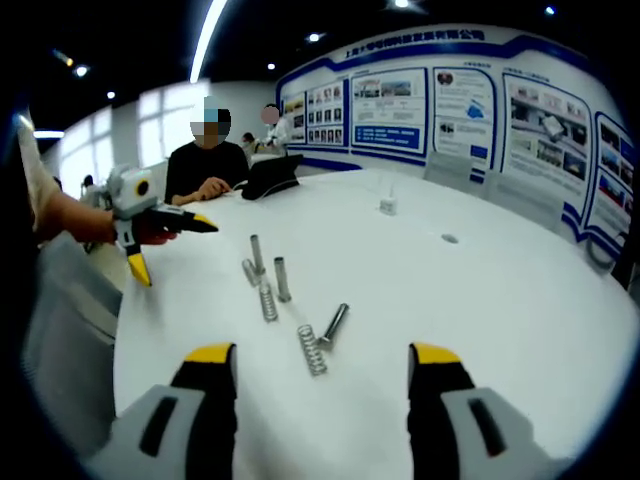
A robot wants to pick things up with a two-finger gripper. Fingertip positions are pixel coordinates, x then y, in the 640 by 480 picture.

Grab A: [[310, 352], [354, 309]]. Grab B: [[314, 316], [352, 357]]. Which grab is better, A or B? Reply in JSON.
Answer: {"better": "B", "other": "slips"}

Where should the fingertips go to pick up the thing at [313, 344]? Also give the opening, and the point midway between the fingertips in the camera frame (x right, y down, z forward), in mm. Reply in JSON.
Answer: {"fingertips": [[320, 319], [347, 347]], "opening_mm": 45, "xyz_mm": [10, 86, 200]}

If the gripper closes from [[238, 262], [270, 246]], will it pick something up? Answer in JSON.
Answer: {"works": true}

